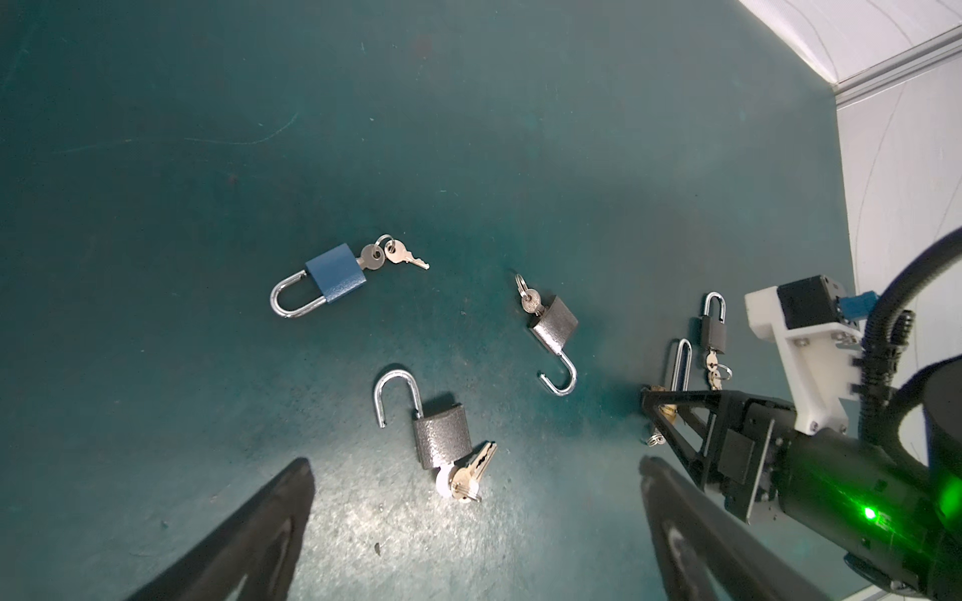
[request] Should the photographer's focus distance for the key located at (396,249) be set farther or nearer compared with that for the grey padlock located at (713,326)?
(A) nearer
(B) farther
[reply] (A)
[request] Would turning the camera left reduce the error in centring the grey padlock?
(A) no
(B) yes
[reply] (A)
[request] Pulled directly away from the camera, would the grey padlock lead the way ahead of the key located at (396,249)?
(A) yes
(B) no
[reply] (A)
[request] If a printed copy of the photo were rotated by 180 degrees twice, where would the grey padlock be, right or left?
(A) right
(B) left
[reply] (A)
